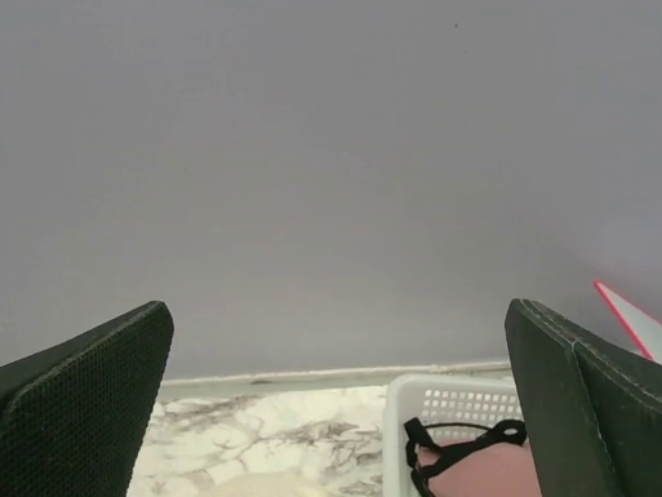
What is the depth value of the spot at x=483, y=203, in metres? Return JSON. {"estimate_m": 0.724}
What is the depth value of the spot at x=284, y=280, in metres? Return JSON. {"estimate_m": 0.743}
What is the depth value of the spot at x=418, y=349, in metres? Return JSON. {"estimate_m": 0.838}
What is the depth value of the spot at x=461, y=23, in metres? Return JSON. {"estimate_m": 0.599}
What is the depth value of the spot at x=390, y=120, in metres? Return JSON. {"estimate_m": 0.648}
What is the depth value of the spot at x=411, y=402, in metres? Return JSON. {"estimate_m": 0.676}
